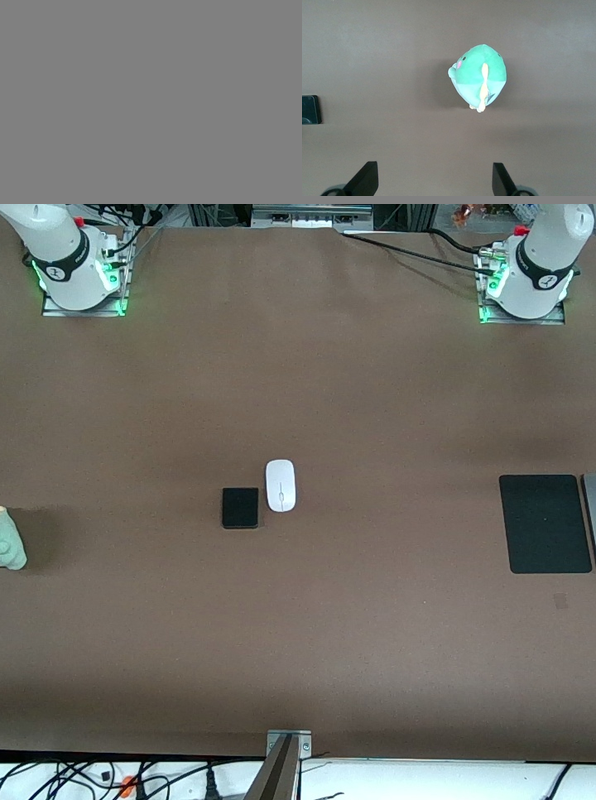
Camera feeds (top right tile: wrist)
[INFO] the plush located at (480, 76) sideways distance from gripper (cm; positive means left): -7
